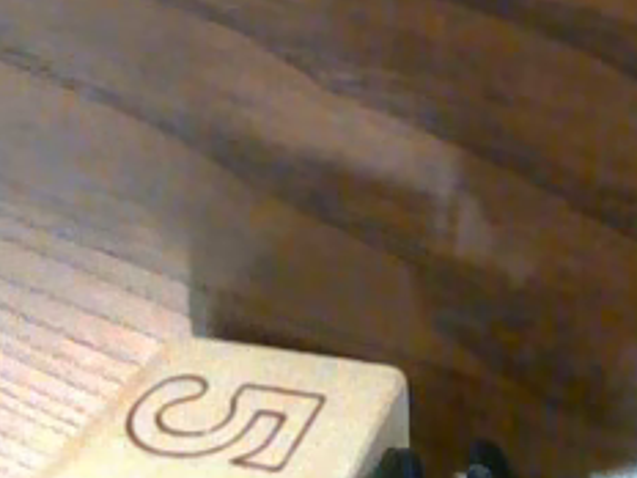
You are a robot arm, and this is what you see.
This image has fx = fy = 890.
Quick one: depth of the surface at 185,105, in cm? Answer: 9.8 centimeters
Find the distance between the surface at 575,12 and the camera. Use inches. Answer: 2.9 inches
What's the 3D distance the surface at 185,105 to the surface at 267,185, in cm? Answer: 1.3 centimeters
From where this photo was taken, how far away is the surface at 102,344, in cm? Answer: 12.2 centimeters
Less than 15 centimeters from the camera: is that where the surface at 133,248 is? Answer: yes
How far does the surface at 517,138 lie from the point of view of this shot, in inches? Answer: 3.2 inches
